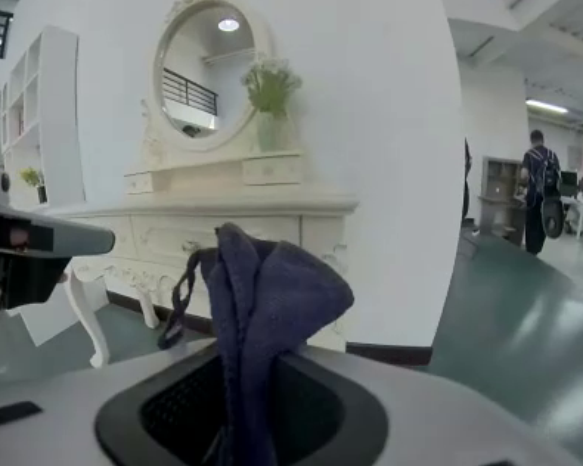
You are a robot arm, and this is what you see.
From the lens, the dark blue cloth at (256, 316) is about 3.6 inches away.
The real-world distance between the dark blue cloth at (256, 316) and the point at (55, 255) is approximately 6.4 inches.
Of the two, the point at (133, 339) and the point at (95, 214), the one nearest the camera is the point at (95, 214).
As the crow flies, the point at (74, 344) to the point at (133, 339) is 14.5 inches.
Looking at the point at (332, 58) and the point at (74, 344), the one further back is the point at (74, 344).
Looking at the point at (143, 297) and the point at (55, 255), the one further back is the point at (143, 297).
The estimated depth of the point at (160, 74) from the camera is 28.6 inches.
